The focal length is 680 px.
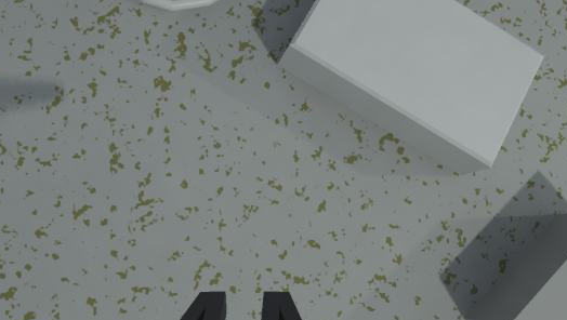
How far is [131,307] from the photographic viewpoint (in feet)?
0.73

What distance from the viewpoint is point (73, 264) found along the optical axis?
221mm

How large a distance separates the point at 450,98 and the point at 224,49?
0.261 feet

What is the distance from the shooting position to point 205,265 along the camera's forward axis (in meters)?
0.23

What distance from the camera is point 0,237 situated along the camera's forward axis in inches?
8.58

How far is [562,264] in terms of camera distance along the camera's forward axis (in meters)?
0.22

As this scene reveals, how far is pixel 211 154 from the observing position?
9.19 inches

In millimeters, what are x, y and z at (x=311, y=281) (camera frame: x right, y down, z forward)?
(9, 41, 233)

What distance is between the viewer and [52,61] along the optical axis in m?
0.23

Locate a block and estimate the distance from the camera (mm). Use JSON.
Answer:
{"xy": [412, 60], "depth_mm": 224}

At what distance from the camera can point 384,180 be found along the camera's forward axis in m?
0.24

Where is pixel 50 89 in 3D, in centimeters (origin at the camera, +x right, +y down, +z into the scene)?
(-7.7, -2.4, 22.7)
